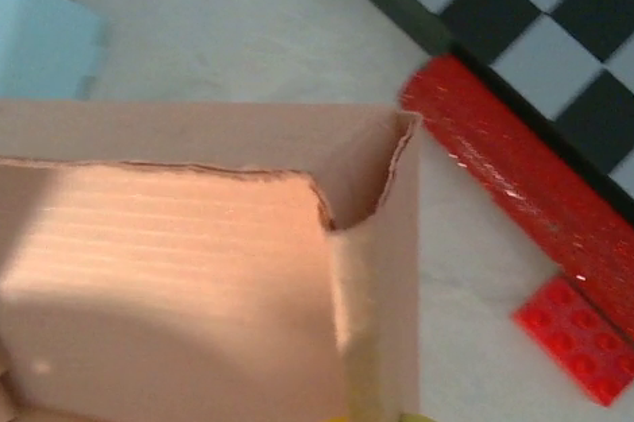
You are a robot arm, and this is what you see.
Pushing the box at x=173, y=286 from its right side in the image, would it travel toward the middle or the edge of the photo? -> the edge
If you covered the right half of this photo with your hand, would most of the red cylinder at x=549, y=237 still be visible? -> no
